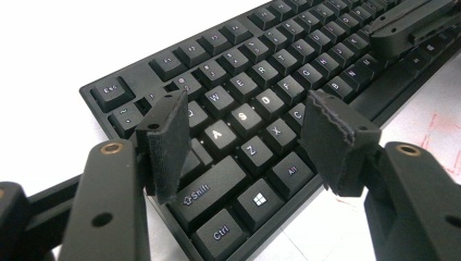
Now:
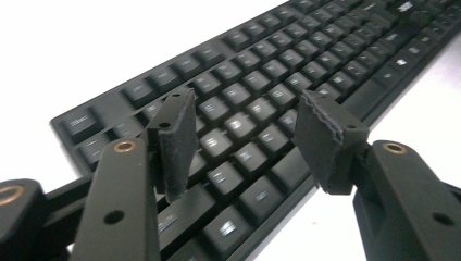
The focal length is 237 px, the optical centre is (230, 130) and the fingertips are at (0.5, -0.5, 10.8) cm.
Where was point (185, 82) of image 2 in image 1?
[213, 57]
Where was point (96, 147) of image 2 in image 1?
[126, 116]
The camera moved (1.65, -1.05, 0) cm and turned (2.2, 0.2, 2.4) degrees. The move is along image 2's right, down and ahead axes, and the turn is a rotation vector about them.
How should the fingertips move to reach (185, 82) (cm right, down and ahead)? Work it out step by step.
Match in image 1: (213, 57)
Lens distortion: small
Corrected for the turn = (213, 57) rotated by (-2.2, -0.2, -2.4) degrees = (210, 68)
Parallax in x = 210 - 185 = 25 px
Pixels from centre = 210 - 230 = -20 px
Depth = (focal length · move right - pixels from centre · move ahead) / parallax = (237 · 1.65 - (-20) · 0) / 25 = (391.05 - 0) / 25 = 391.05 / 25 = 15.6 cm
Right of the camera = (x - centre x) · depth / focal length = (185 - 230) · 15.6 / 237 = -3.0 cm
Down from the camera = (y - centre y) · depth / focal length = (82 - 130) · 15.6 / 237 = -3.2 cm
From the fingertips = (right, down, depth) - fingertips = (-3.0, -3.2, 15.6) - (0.5, -0.5, 10.8) = (-3.5, -2.7, 4.8) cm
Between the fingers? no
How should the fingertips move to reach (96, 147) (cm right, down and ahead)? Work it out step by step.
Match in image 1: (126, 116)
Lens distortion: small
Corrected for the turn = (126, 116) rotated by (-2.2, -0.2, -2.4) degrees = (125, 129)
Parallax in x = 125 - 96 = 29 px
Pixels from centre = 125 - 230 = -105 px
Depth = (focal length · move right - pixels from centre · move ahead) / parallax = (237 · 1.65 - (-105) · 0) / 29 = (391.05 - 0) / 29 = 391.05 / 29 = 13.5 cm
Right of the camera = (x - centre x) · depth / focal length = (96 - 230) · 13.5 / 237 = -7.6 cm
Down from the camera = (y - centre y) · depth / focal length = (147 - 130) · 13.5 / 237 = 1.0 cm
From the fingertips = (right, down, depth) - fingertips = (-7.6, 1.0, 13.5) - (0.5, -0.5, 10.8) = (-8.1, 1.5, 2.7) cm
Between the fingers? no
